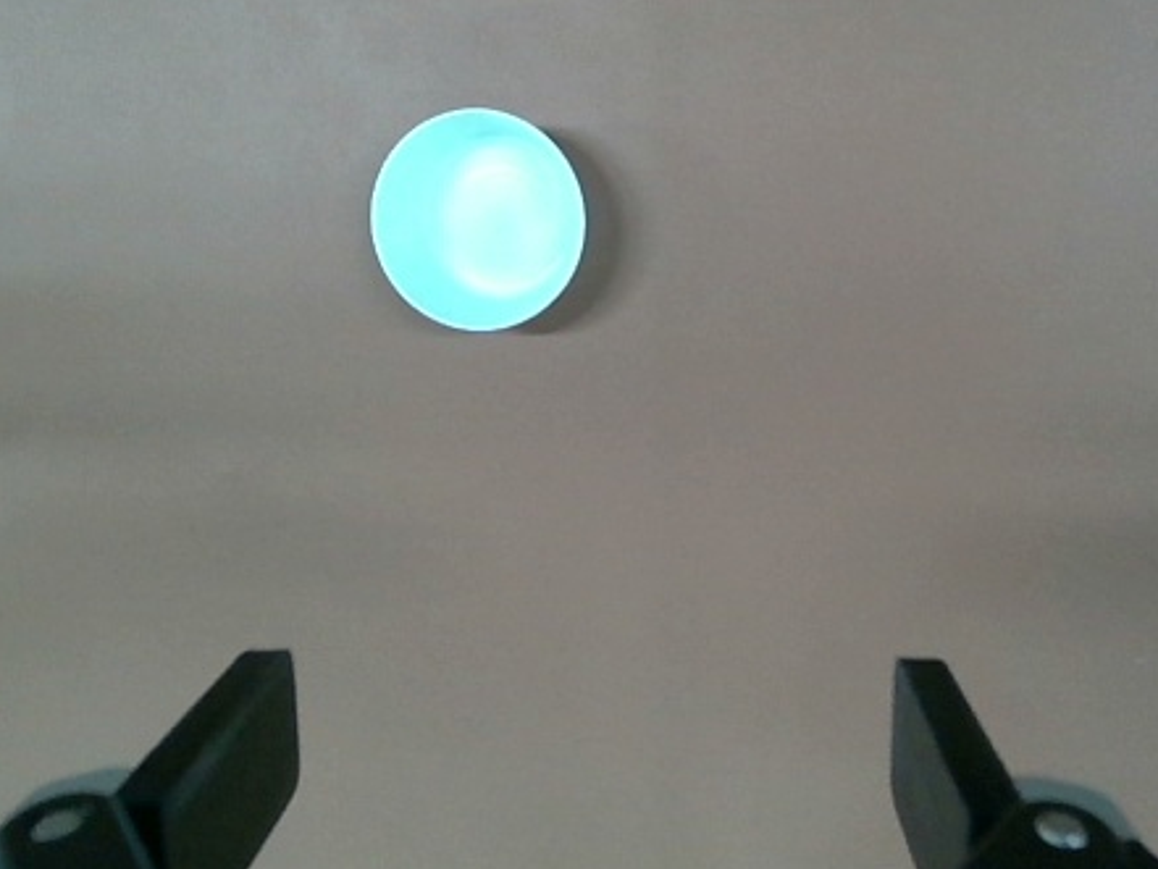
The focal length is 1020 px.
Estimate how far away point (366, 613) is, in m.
0.639
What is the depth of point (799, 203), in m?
0.571
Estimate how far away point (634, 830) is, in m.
0.633
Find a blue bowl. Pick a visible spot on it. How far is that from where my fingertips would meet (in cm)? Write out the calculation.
Where the fingertips would meet: at (604, 681), depth ≈ 16.4 cm
Blue bowl: at (481, 221), depth ≈ 59.1 cm
Ahead = object depth − fingertip depth = 59.1 − 16.4 = 42.7 cm
Right of the fingertips ≈ -9.9 cm
Down from the fingertips ≈ -11.2 cm
Straight-line distance = √(ahead² + right² + down²) = √(42.7² + (-9.9)² + (-11.2)²) = 45.2 cm
